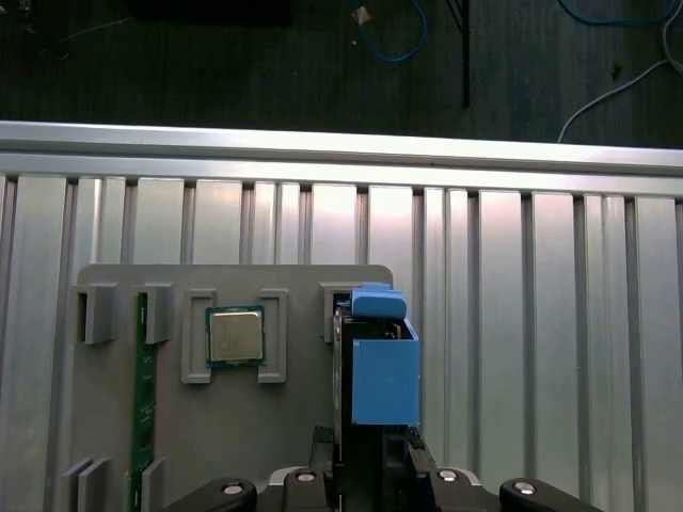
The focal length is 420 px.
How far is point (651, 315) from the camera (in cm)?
30.3
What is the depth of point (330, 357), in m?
0.276
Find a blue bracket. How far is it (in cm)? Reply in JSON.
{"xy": [383, 373], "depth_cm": 12.1}
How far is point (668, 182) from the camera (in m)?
0.312
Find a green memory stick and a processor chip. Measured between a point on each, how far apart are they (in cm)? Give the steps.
Green memory stick: at (140, 396), depth ~ 24.7 cm
Processor chip: at (236, 336), depth ~ 26.1 cm
Offset in the image plane ~ 6.3 cm
Depth offset = 26.1 - 24.7 = 1.4 cm
Total distance = sqrt(offset in the image plane**2 + depth offset**2) = sqrt(6.3**2 + 1.4**2) = 6.5 cm
